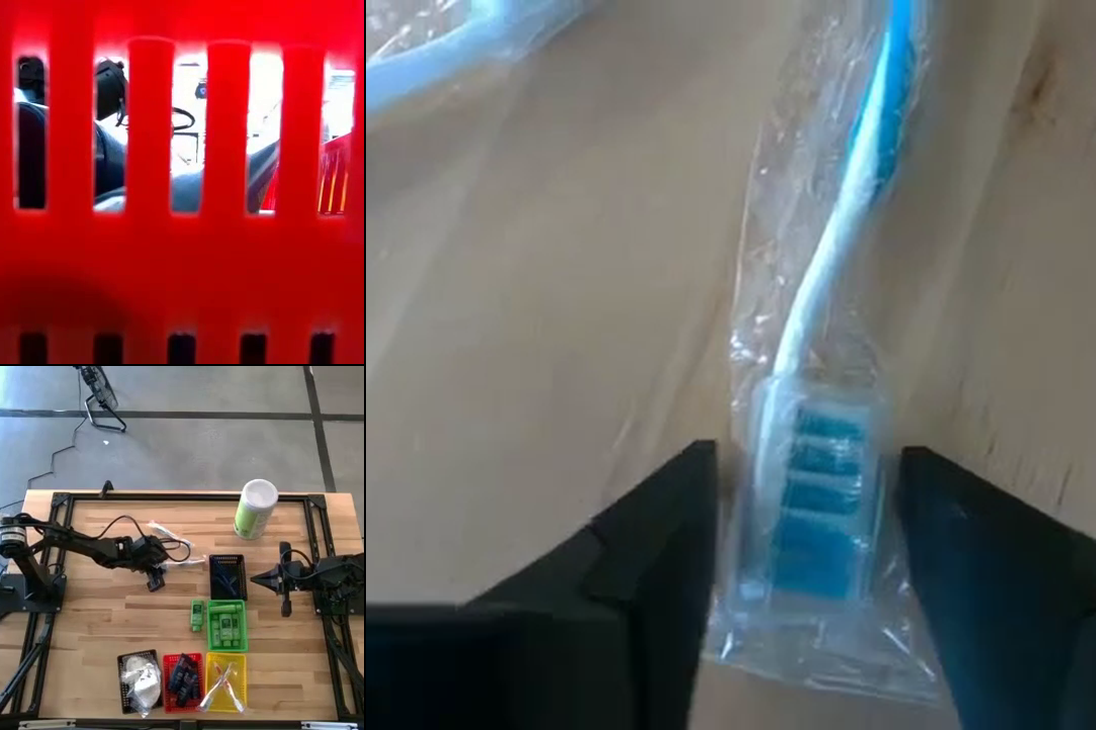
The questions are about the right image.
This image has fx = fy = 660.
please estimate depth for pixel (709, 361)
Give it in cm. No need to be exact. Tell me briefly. From where the picture was taken, pixel (709, 361) is about 12 cm away.
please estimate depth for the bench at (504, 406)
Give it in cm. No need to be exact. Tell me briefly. From where the picture was taken, the bench at (504, 406) is about 12 cm away.
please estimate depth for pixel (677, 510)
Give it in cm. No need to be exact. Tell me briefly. From where the picture was taken, pixel (677, 510) is about 8 cm away.
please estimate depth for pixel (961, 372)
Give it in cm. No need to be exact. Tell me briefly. From where the picture was taken, pixel (961, 372) is about 11 cm away.
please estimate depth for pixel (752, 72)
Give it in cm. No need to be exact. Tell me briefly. From where the picture was taken, pixel (752, 72) is about 13 cm away.
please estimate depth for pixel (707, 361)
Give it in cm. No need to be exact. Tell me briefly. From where the picture was taken, pixel (707, 361) is about 12 cm away.
